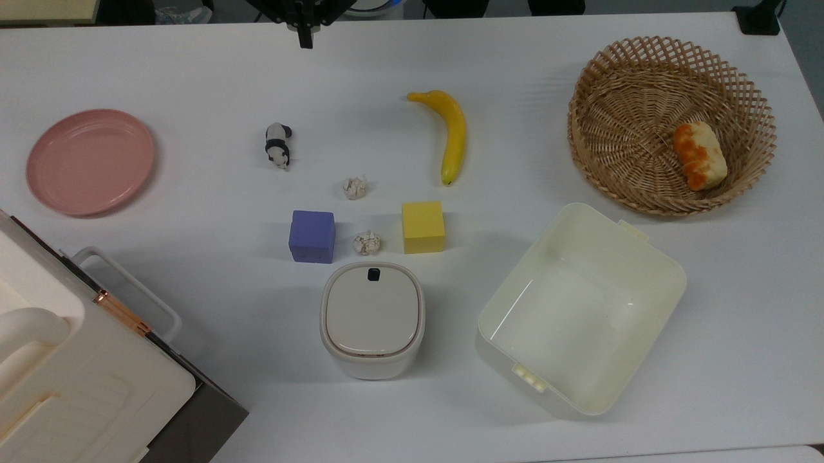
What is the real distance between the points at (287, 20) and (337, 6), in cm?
6.7
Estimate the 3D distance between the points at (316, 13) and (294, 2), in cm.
3.3
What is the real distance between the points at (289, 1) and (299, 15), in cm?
3.2
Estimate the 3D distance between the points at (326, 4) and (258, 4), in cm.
7.5
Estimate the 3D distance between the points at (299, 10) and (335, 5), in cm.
5.5
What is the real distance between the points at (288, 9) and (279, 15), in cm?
2.1
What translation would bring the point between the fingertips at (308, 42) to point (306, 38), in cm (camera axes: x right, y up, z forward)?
0.0, 0.0, -1.1
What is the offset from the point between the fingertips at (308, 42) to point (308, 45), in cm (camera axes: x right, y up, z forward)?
0.3, -0.8, -1.0
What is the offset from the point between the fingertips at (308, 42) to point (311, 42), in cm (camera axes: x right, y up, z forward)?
0.7, -0.5, -1.6
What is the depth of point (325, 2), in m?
0.644
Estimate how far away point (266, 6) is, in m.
0.622
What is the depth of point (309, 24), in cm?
64.7
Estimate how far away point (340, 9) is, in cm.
62.6
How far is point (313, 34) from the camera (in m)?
0.670
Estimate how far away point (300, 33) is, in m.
0.664
